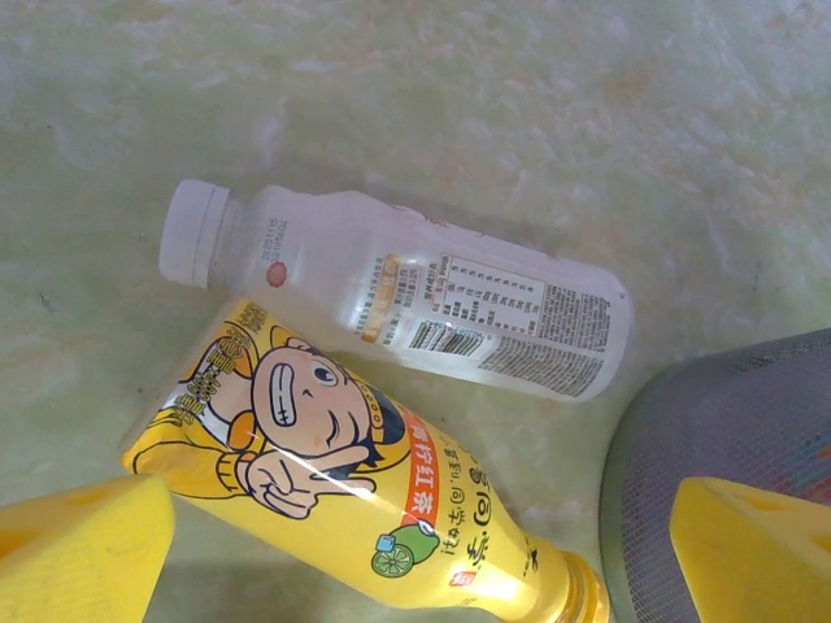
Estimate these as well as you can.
<question>To move the white cap near (198, 204) onto the spot of the white-labelled bottle near (382, 282) by the shortest path, which way does it go in the image, right or left?</question>
<answer>Right</answer>
<question>Reading the picture downward from its upper edge, which comes last, the yellow plastic bottle near (269, 435) or the white-labelled bottle near (382, 282)?</question>
<answer>The yellow plastic bottle</answer>
<question>If the aim is to nudge the white-labelled bottle near (382, 282) so it ends up further from the white cap near (198, 204), should the gripper contact the white-labelled bottle near (382, 282) on its left or right side from the camera's perspective?</question>
<answer>Left</answer>
<question>Turning the camera which way, right or left, would fail to move the yellow plastic bottle near (269, 435) toward the centre of the frame?</question>
<answer>Right</answer>
